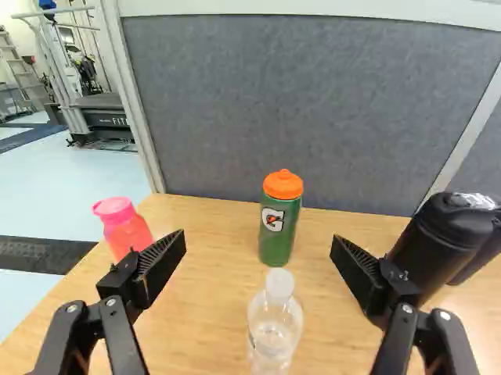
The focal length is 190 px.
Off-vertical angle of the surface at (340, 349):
90°
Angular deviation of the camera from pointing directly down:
57°
